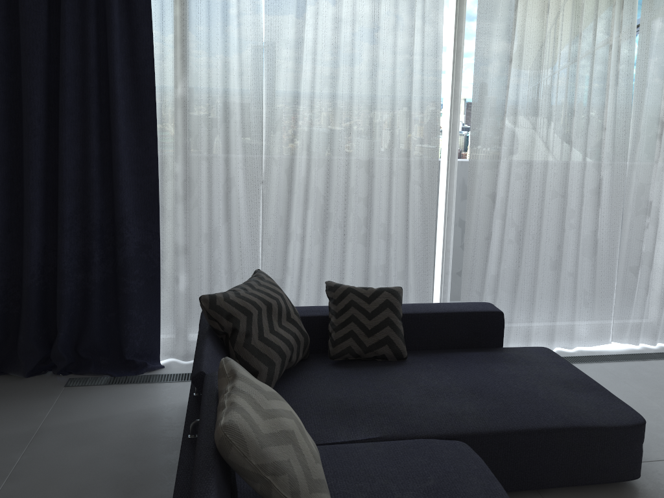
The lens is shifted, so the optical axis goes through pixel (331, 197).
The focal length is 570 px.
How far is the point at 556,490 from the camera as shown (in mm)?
2378

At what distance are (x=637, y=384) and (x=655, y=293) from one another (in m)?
0.85

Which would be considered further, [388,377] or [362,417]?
[388,377]

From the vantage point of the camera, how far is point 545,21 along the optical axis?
3.54 meters

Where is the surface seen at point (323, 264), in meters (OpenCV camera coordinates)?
(-0.05, 0.41, 3.56)

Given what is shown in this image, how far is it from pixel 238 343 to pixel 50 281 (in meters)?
1.53

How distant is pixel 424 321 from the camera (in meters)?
3.05

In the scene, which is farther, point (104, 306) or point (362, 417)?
point (104, 306)

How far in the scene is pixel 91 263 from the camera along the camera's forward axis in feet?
10.7

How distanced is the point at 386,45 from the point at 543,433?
2302 millimetres

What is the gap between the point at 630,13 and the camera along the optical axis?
3.66 meters

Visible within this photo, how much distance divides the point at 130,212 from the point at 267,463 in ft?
6.93

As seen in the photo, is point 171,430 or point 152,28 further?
point 152,28

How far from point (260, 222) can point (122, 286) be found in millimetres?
880

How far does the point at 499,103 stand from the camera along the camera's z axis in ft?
11.7

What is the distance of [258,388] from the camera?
1761 millimetres

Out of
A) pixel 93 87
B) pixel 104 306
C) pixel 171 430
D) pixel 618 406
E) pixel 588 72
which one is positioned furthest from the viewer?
pixel 588 72

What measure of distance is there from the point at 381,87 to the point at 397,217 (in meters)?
0.82

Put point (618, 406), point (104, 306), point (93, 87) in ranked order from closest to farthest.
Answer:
point (618, 406)
point (93, 87)
point (104, 306)

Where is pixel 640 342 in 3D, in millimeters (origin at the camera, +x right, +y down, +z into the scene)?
(2169, 1014, 4030)

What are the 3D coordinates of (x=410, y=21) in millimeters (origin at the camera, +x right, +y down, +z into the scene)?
(471, -1061, 3451)

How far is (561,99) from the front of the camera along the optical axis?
3.69 m

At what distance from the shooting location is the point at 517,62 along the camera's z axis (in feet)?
11.8
